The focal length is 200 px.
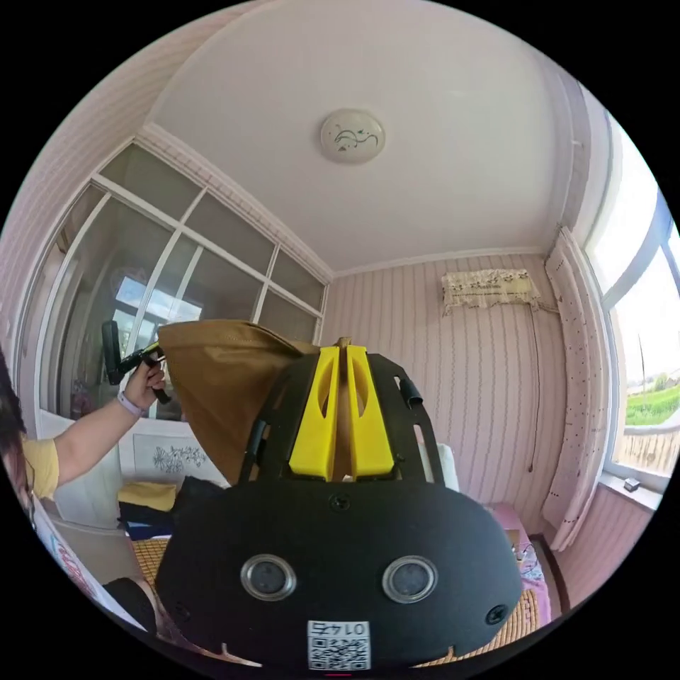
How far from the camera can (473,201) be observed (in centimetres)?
119.7

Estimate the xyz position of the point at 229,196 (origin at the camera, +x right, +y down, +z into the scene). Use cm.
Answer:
(-104.6, -140.3, 136.6)

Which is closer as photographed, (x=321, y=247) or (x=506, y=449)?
(x=506, y=449)

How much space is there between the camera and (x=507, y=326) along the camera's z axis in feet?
4.627

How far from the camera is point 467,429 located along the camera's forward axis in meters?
1.393

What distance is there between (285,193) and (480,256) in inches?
82.62

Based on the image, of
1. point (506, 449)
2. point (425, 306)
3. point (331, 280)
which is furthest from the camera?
point (331, 280)

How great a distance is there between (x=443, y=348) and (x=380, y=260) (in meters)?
1.367

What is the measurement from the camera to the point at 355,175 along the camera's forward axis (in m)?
1.268

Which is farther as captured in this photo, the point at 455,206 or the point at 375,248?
the point at 375,248

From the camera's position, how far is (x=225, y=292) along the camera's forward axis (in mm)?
1629

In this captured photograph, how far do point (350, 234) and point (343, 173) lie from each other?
74.9 centimetres

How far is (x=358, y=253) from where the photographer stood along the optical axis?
2308 mm

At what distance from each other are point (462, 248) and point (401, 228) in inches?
28.77

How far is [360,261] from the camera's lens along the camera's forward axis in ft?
8.019

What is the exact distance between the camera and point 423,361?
5.799ft

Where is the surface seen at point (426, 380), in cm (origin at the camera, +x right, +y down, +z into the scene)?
(77.9, 30.5, 170.1)

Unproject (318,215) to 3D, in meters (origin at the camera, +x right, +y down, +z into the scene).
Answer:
(-0.234, -1.346, 1.779)

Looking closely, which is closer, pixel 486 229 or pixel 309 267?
pixel 486 229

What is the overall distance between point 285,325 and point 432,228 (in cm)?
192.6

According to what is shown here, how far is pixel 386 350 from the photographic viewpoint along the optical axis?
2.002 m

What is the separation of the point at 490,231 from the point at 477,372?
54.20 inches

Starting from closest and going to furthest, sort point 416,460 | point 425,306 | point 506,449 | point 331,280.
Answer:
point 416,460, point 506,449, point 425,306, point 331,280
